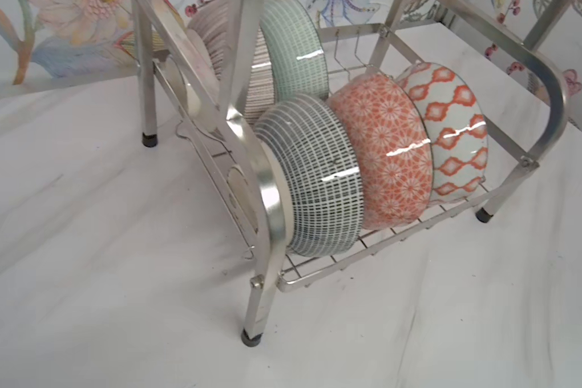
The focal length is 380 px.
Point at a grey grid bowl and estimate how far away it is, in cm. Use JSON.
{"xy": [301, 130], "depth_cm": 23.3}
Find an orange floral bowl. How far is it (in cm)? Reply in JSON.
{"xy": [374, 107], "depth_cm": 25.8}
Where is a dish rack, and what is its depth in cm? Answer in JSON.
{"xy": [222, 114], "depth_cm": 21.8}
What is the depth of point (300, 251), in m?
0.264
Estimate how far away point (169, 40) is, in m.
0.254
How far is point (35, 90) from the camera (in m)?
0.448
